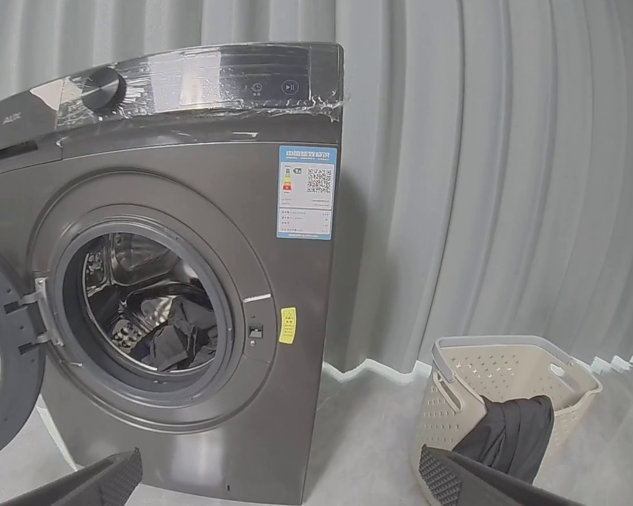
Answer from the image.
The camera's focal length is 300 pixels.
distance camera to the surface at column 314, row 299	15 in.
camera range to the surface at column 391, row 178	37 in.
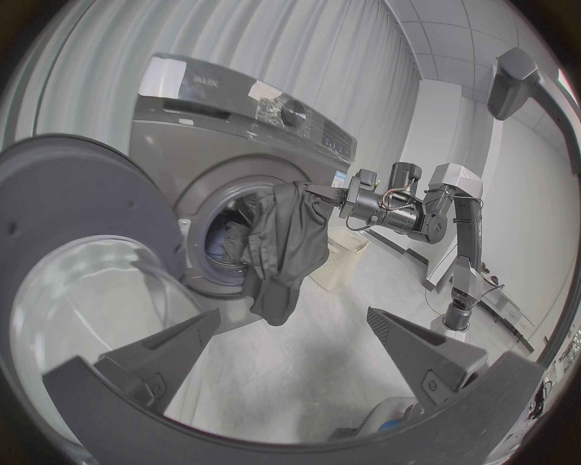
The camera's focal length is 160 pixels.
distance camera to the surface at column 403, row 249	82 in.
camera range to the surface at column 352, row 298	40 in.
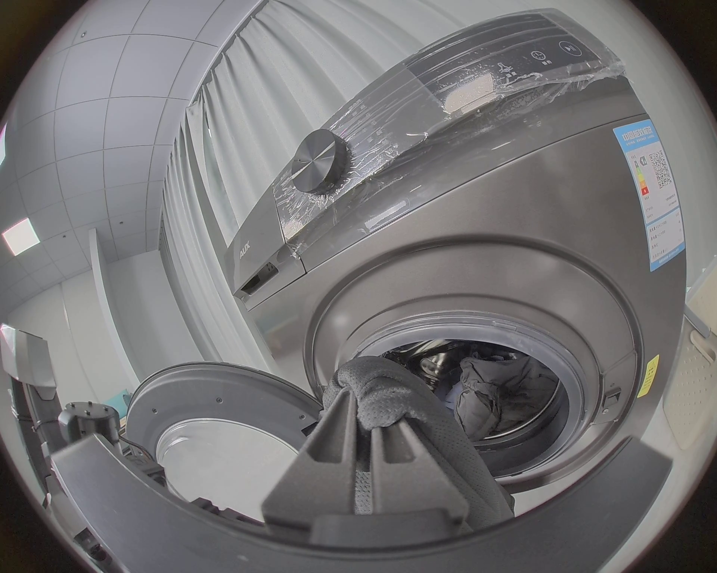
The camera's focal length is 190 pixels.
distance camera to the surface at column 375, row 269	7 in.
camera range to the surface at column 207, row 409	8 in.
